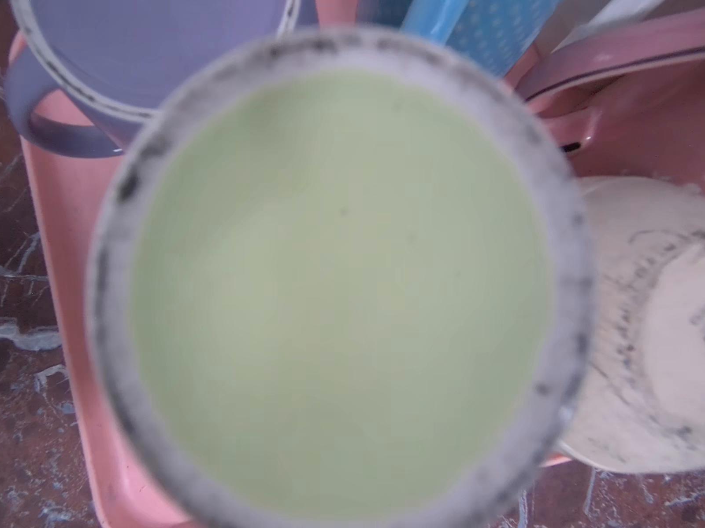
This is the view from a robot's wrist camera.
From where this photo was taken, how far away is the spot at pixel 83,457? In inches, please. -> The depth is 6.0 in.
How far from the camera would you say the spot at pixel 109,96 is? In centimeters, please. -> Close to 7.2 cm.
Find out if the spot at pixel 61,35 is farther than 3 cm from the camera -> Yes
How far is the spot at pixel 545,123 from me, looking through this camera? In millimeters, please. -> It's about 156 mm away.
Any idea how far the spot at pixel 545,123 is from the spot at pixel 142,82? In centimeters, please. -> roughly 17.4 cm
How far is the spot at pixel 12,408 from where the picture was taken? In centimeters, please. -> The camera is 14.8 cm from the spot at pixel 12,408.
